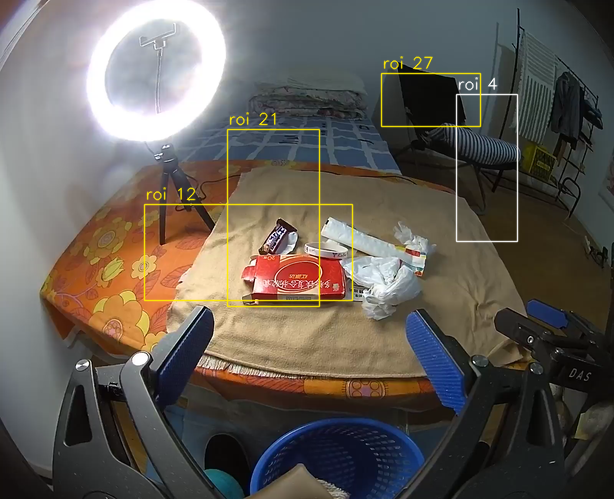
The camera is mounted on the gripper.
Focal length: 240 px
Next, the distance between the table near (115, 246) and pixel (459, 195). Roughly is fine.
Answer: 176 centimetres
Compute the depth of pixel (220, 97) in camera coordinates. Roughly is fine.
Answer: 133 centimetres
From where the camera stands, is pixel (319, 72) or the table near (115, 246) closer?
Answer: the table near (115, 246)
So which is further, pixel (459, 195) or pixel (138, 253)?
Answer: pixel (459, 195)
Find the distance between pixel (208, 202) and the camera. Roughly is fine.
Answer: 55 centimetres
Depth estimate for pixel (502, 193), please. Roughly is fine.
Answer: 145 centimetres
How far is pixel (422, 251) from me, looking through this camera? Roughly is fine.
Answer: 40 centimetres
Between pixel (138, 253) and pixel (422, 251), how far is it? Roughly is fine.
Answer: 58 centimetres
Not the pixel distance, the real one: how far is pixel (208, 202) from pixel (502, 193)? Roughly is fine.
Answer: 211 centimetres
